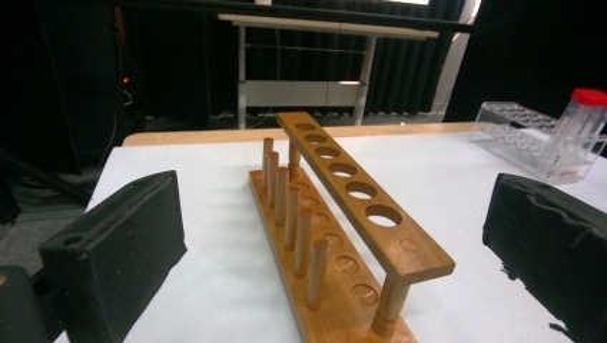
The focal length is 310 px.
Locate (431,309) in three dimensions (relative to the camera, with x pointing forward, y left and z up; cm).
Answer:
(23.8, -9.8, -10.6)

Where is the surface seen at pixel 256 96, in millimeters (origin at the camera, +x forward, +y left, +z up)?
(1802, 270, 440)

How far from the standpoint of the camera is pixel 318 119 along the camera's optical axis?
2.356 m

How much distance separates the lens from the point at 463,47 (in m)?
2.606

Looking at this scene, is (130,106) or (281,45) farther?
(281,45)

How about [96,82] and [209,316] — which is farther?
[96,82]

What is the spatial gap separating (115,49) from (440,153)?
48.96 inches

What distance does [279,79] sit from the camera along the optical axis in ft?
6.905

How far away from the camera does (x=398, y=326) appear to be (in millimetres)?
206

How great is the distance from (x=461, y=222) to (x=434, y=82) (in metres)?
2.581

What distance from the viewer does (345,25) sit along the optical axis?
1.258 metres

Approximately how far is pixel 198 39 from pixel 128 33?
1.839 feet

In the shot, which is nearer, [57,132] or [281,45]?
[57,132]

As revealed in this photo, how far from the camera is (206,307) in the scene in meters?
0.219

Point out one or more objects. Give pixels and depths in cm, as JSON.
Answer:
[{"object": "wooden rack", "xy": [337, 220], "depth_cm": 30.0}]

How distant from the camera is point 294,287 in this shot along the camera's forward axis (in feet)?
0.742

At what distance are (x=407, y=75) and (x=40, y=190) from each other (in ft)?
7.979

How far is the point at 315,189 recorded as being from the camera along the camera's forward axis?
347mm
